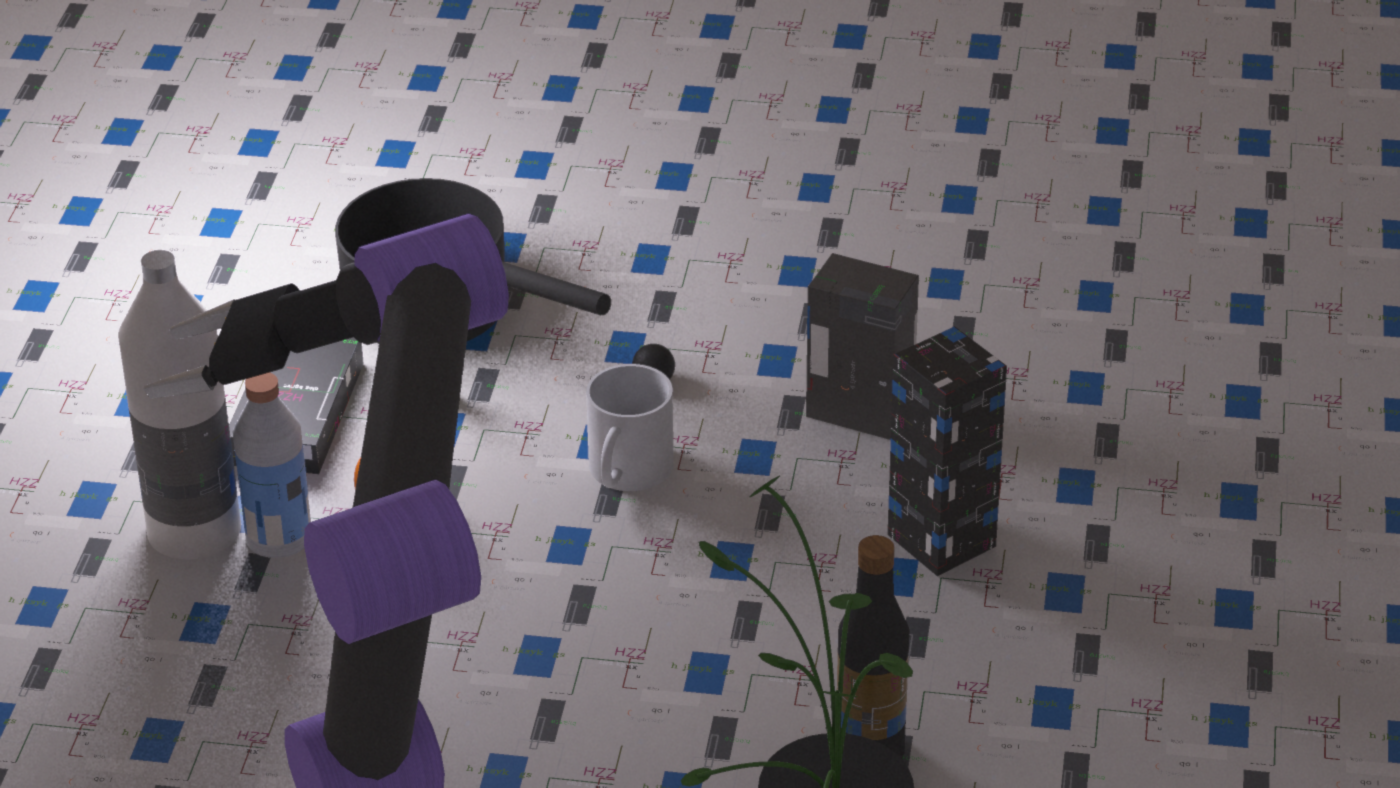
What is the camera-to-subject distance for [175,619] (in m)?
3.008

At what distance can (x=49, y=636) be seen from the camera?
2992 millimetres

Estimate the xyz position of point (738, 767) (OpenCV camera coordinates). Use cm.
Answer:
(3.0, 29.4, 260.9)

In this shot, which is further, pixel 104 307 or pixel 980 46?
pixel 980 46

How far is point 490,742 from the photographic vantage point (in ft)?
9.445

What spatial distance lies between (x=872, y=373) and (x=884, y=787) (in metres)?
0.596

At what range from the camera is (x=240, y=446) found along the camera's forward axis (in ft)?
9.855

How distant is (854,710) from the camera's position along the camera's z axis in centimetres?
280.4

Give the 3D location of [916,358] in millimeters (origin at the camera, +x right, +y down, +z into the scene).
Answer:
(193, -32, 2954)

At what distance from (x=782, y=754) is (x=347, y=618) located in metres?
0.516

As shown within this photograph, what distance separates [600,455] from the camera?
313.3 cm

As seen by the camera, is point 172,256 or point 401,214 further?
point 401,214

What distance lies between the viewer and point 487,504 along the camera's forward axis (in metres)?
3.132

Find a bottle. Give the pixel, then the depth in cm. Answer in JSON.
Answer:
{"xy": [177, 425], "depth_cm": 297.6}

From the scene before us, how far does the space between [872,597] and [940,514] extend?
27.6cm

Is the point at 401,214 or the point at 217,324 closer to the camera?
the point at 217,324

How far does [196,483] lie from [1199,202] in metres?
1.142

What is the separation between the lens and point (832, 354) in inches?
124.82
